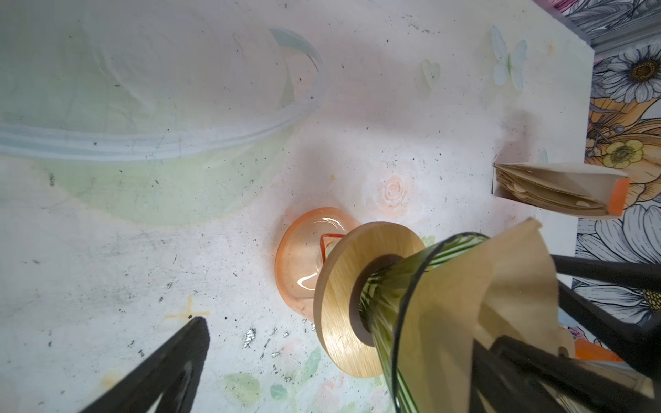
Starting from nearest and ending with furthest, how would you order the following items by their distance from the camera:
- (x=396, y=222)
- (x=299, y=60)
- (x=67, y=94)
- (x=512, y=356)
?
(x=512, y=356) → (x=67, y=94) → (x=299, y=60) → (x=396, y=222)

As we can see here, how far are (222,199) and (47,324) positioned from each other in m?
0.139

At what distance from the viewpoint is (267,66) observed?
216mm

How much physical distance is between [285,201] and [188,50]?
142 mm

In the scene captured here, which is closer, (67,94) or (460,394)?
(460,394)

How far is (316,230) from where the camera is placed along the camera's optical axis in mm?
245

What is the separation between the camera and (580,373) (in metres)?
0.088

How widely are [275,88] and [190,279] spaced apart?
177 mm

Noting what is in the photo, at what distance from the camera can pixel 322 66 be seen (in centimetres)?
24.0

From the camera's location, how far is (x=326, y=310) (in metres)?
0.140

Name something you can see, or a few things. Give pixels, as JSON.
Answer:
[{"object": "green dripper", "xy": [387, 296]}, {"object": "coffee filter", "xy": [465, 285]}]

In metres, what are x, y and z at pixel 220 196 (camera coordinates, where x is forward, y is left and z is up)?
(0.205, 0.089, 0.002)

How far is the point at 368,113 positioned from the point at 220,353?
0.273 metres

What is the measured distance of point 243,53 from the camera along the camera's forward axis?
0.207 metres

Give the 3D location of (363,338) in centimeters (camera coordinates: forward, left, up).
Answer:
(15.3, -2.7, -8.6)

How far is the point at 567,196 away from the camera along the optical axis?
1.125 ft

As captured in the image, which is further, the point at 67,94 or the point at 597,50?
the point at 597,50

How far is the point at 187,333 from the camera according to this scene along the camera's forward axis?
82 mm
